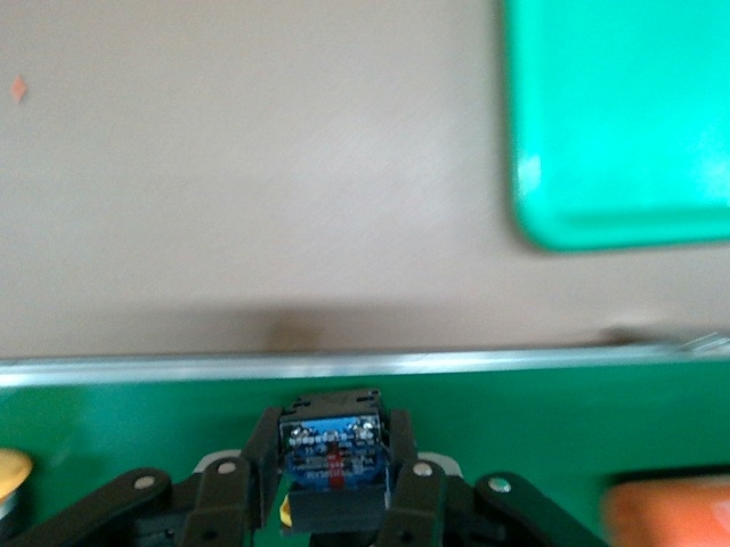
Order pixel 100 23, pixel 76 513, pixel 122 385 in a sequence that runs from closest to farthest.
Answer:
pixel 76 513
pixel 122 385
pixel 100 23

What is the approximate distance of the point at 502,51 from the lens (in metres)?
0.253

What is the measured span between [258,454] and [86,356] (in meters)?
0.184

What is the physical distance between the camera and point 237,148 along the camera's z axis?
0.252 metres

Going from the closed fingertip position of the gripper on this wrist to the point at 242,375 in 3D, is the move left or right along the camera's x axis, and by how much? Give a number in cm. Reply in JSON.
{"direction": "left", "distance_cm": 4.1}

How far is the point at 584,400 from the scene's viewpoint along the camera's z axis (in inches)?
7.46

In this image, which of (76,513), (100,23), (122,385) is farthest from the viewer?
(100,23)

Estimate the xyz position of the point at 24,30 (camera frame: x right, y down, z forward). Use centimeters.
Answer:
(-19.1, -13.6, 24.4)

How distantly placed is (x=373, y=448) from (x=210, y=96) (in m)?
0.212

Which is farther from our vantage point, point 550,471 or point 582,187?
point 582,187

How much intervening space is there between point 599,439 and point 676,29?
0.782 feet

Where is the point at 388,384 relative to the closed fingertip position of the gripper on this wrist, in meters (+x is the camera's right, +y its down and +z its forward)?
(0.019, -0.014, 0.022)

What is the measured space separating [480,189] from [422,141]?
0.044 m

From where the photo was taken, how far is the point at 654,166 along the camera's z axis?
0.853 feet

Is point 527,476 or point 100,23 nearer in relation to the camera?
point 527,476

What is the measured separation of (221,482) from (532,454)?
0.137m

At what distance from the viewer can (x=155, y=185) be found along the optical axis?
9.90 inches

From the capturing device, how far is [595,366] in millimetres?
189

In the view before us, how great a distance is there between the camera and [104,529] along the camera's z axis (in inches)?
3.71

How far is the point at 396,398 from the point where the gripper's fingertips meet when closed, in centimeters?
3.3

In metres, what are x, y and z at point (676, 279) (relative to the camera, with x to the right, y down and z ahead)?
(0.187, 0.003, 0.265)

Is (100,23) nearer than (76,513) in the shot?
No

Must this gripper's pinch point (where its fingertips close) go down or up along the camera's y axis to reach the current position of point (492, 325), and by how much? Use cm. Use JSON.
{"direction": "up", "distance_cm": 3.0}

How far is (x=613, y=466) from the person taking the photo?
0.634 ft

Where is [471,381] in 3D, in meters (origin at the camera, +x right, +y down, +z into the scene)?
(0.044, 0.045, 0.188)

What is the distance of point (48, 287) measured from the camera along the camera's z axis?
0.252 m

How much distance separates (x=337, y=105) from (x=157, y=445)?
0.639ft
